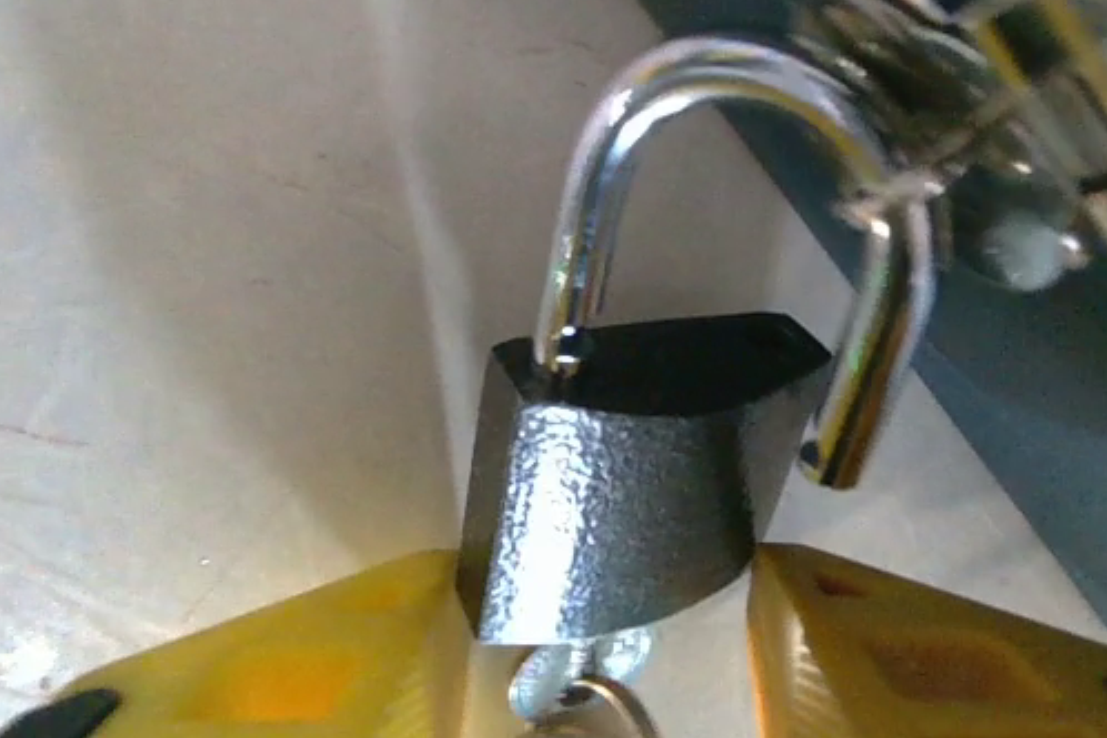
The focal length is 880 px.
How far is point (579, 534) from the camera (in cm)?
7.3
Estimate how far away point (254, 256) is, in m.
0.089
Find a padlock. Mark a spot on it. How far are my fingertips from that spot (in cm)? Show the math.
Where the fingertips would meet: pixel (608, 594), depth ≈ 9.3 cm
Padlock: pixel (610, 483), depth ≈ 7.1 cm
Forward = object depth − fingertip depth = 7.1 − 9.3 = -2.2 cm
Right of the fingertips ≈ 0.0 cm
Down from the fingertips ≈ -1.7 cm
Total distance = √(forward² + right² + down²) = √((-2.2)² + 0.0² + (-1.7)²) = 2.8 cm
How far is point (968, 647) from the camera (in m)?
0.071
